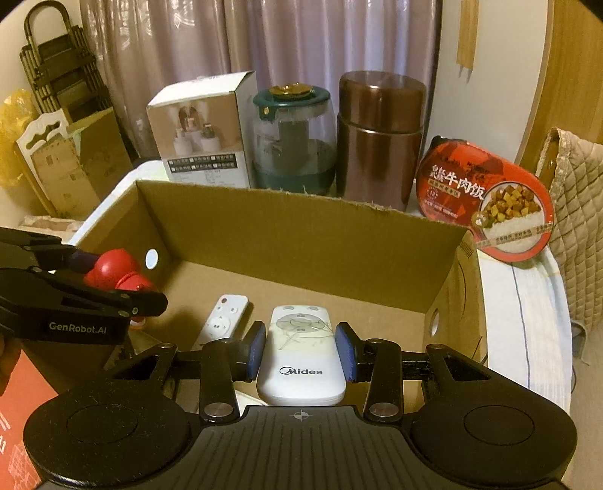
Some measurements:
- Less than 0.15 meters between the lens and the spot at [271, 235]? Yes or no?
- No.
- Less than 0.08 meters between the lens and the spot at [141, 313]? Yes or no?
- No.
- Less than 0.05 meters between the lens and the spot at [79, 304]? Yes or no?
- No.
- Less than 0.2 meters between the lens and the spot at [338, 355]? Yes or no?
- Yes.
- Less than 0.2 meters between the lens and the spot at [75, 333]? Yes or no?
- Yes.
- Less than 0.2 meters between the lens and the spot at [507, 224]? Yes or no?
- No.
